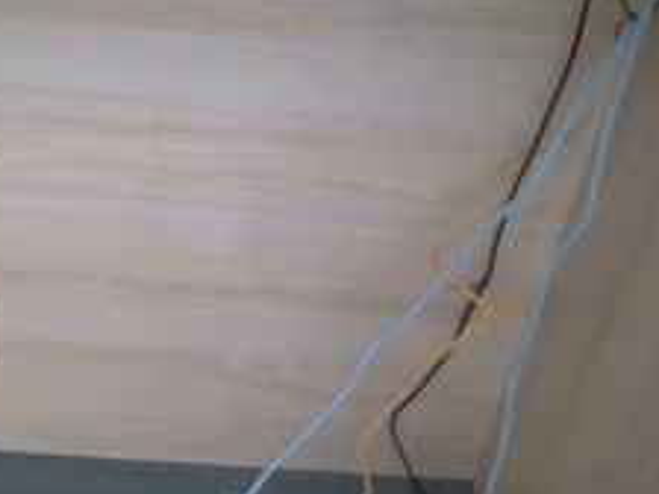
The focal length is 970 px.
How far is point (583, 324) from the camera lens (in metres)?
0.921

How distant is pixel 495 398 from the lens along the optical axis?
1165mm

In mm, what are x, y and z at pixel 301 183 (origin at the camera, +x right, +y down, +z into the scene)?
(-30, -60, 977)

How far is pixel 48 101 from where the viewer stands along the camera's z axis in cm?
91.5

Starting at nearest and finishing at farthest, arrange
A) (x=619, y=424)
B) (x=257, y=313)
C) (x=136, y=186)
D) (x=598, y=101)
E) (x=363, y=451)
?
(x=619, y=424) < (x=598, y=101) < (x=136, y=186) < (x=257, y=313) < (x=363, y=451)

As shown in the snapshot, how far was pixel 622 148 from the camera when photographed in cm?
86.9

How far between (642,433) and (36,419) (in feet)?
2.532

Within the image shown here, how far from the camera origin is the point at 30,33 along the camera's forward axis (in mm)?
872

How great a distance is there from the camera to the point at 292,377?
3.792 ft

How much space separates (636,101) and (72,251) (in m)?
0.585

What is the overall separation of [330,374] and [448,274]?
209 mm

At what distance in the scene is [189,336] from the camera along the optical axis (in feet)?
3.653

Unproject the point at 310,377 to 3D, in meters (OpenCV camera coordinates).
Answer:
(-0.025, 0.162, 1.156)

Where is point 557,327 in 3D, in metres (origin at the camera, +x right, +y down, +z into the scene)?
(0.230, 0.086, 0.985)

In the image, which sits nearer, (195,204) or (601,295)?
(601,295)

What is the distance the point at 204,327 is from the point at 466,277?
0.303m

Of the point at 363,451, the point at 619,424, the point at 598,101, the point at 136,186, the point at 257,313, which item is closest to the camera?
the point at 619,424

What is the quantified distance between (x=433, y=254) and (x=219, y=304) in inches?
9.68

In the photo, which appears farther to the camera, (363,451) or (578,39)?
(363,451)

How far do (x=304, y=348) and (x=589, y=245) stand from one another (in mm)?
360

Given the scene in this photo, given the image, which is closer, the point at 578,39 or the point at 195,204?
the point at 578,39

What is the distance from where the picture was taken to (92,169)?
3.161ft

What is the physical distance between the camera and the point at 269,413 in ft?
3.922
